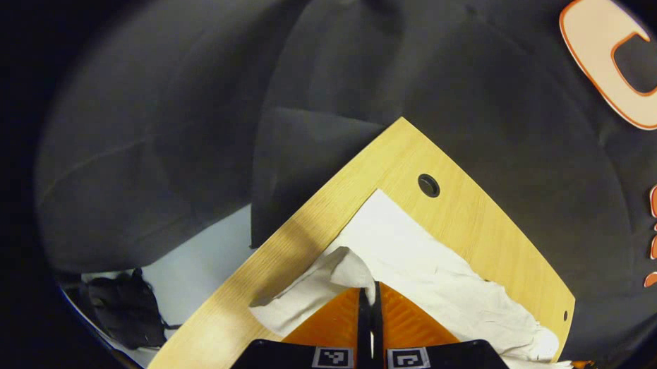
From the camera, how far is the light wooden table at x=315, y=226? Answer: 0.283 meters
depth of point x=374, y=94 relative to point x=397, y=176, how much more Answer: 0.096 meters
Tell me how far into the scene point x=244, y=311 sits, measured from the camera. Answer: 0.205 meters
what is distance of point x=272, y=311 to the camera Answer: 0.203 meters
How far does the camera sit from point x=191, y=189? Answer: 0.548 meters
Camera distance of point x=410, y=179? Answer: 0.393 meters
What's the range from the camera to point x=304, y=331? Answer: 0.083 meters
